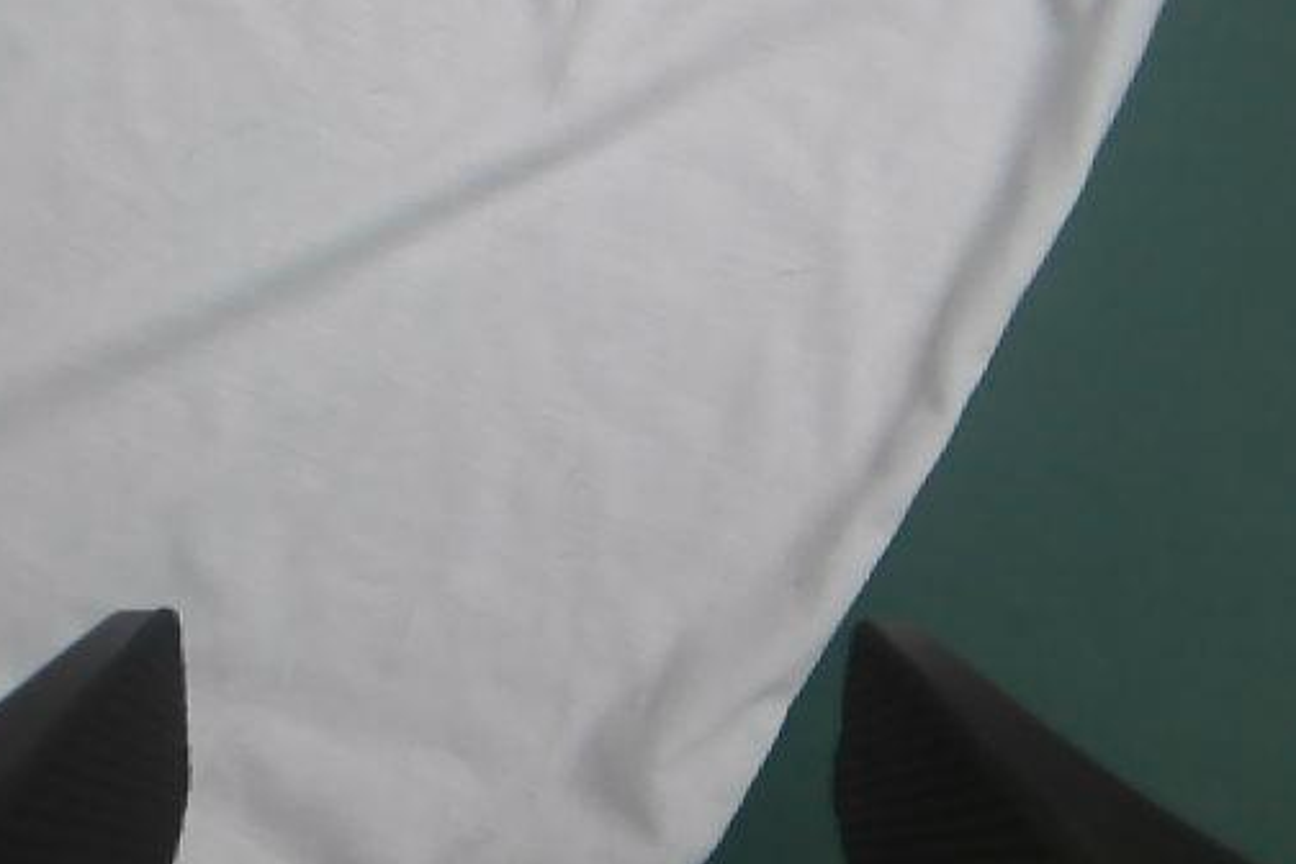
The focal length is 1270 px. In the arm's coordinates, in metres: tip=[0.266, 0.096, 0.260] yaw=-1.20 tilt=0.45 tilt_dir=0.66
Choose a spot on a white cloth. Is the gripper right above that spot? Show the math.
White cloth: pixel (453, 258)
Where the gripper would land: (603, 560)
Offset right in the image ≈ -0.037 m
Offset up in the image ≈ 0.072 m
Image right, in the arm's axes = (cos(yaw), sin(yaw)) = (cos(-1.20), sin(-1.20)) = (0.362, -0.932)
Image up, in the arm's axes = (-sin(yaw), cos(yaw)) = (0.932, 0.362)
Move = offset right * image right + offset up * image up = -0.037 * (0.362, -0.932) + 0.072 * (0.932, 0.362) = (0.054, 0.061) m
Target = tip + move = (0.266, 0.096) + (0.054, 0.061) = (0.320, 0.157) m
Distance to move = sqrt(0.054^2 + 0.061^2) = 0.081 m
Lined up (within 0.02 m)? 0.081 >= 0.02, so no
